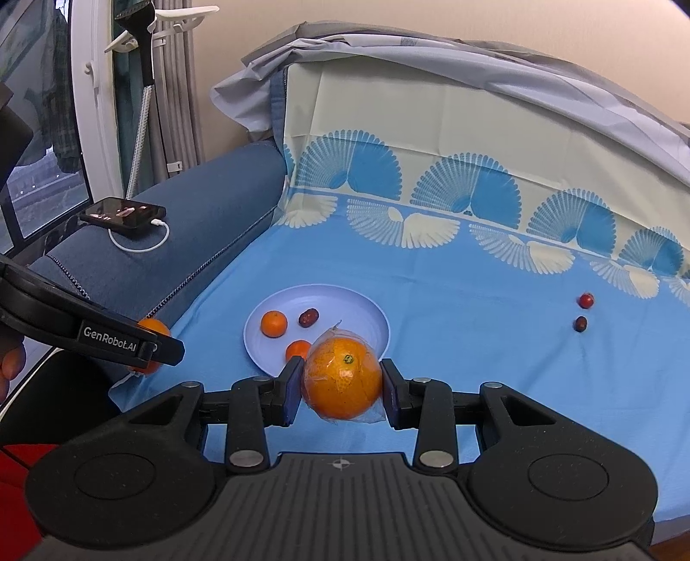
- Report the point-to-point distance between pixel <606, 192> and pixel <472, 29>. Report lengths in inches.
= 22
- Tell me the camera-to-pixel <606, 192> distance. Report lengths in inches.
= 23
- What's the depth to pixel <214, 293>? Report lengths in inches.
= 21
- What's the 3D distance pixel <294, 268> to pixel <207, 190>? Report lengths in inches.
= 9
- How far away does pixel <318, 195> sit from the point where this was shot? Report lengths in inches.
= 32
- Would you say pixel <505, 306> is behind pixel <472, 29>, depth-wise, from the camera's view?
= Nope.
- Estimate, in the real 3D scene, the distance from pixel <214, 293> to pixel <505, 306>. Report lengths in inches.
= 20
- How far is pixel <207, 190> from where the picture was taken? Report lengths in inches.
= 22
